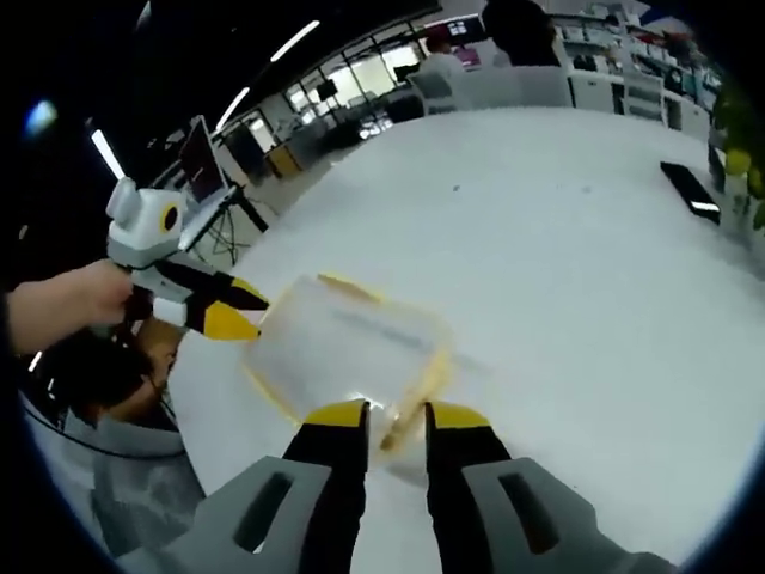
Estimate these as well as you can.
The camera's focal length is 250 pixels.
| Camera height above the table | 0.198m. |
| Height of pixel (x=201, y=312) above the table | 0.133m. |
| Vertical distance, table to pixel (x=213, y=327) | 0.120m. |
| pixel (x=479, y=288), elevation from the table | 0.000m. |
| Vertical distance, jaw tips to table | 0.071m. |
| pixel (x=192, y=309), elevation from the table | 0.140m. |
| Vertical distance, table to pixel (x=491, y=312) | 0.000m. |
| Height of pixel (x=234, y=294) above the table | 0.104m. |
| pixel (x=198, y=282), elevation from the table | 0.138m. |
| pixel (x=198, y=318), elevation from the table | 0.132m. |
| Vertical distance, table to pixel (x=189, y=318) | 0.138m. |
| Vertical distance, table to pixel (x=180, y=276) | 0.156m. |
